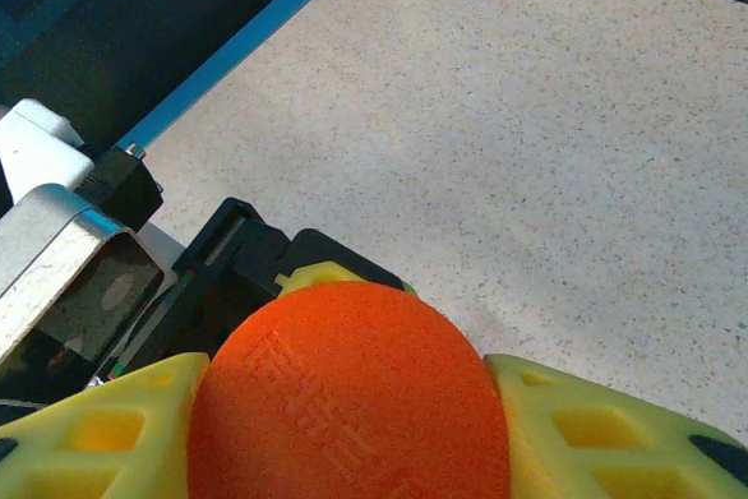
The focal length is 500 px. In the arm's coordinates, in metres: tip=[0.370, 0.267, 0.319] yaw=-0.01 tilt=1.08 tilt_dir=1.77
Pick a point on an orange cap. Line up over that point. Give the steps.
Orange cap: at (346, 398)
Going straight down, the gripper lands at: (348, 383)
Offset right in the picture ≈ 0.006 m
Offset up in the picture ≈ -0.006 m
Picture right, in the arm's axes = (cos(yaw), sin(yaw)) = (cos(-0.01), sin(-0.01)) = (1.000, -0.010)
Picture up, in the arm's axes = (-sin(yaw), cos(yaw)) = (0.010, 1.000)
Move = offset right · picture right + offset up · picture up = 0.006 · (1.000, -0.010) + (-0.006) · (0.010, 1.000) = (0.006, -0.006) m
New position = tip + move = (0.370, 0.267) + (0.006, -0.006) = (0.376, 0.261) m
Distance to move = √(0.006² + (-0.006)²) = 0.008 m
Lined up already (within 0.02 m)? 0.008 < 0.02, so yes
